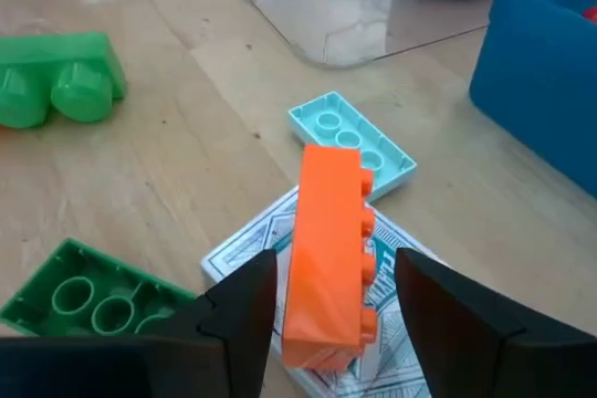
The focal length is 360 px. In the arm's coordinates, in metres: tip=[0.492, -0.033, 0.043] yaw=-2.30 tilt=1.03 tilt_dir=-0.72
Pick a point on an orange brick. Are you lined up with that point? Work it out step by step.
Orange brick: at (326, 260)
Spot straight below the gripper: (335, 261)
Error right in the image ≈ -0.002 m
Error up in the image ≈ -0.006 m
Image right, in the arm's axes = (cos(yaw), sin(yaw)) = (cos(-2.30), sin(-2.30)) = (-0.666, -0.746)
Image up, in the arm's axes = (-sin(yaw), cos(yaw)) = (0.746, -0.666)
Move = error right · image right + error up · image up = -0.002 · (-0.666, -0.746) + (-0.006) · (0.746, -0.666) = (-0.003, 0.005) m
Goal = tip + move = (0.492, -0.033) + (-0.003, 0.005) = (0.489, -0.028) m
Length of the move = √((-0.003)² + 0.005²) = 0.006 m
Lined up (within 0.02 m)? 0.006 < 0.02, so yes
